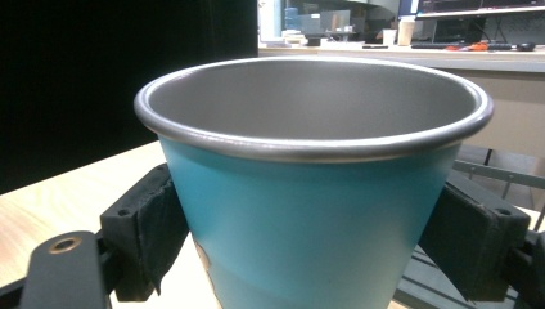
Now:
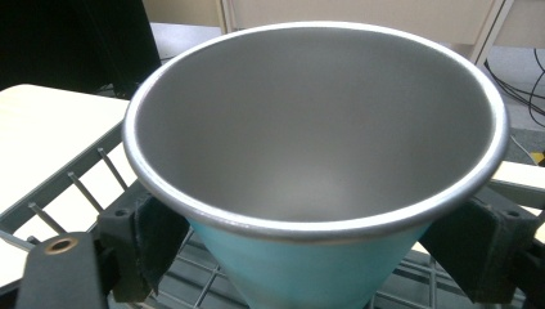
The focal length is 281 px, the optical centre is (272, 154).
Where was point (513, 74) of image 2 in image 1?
out of view
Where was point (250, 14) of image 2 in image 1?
hidden
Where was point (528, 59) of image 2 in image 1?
out of view
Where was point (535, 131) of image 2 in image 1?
out of view
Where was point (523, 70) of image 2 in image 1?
out of view
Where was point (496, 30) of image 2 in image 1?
out of view
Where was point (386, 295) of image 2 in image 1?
hidden
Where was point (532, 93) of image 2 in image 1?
out of view
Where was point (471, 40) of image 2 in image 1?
out of view
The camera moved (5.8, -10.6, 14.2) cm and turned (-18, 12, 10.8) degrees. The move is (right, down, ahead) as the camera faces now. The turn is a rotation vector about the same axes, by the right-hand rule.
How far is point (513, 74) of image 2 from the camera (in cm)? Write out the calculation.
Same point in image 1: out of view, so can't triangulate
Estimated depth ≈ 161.7 cm
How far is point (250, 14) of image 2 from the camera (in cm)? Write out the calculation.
Same point in image 1: hidden, so can't triangulate
Estimated depth ≈ 135.5 cm
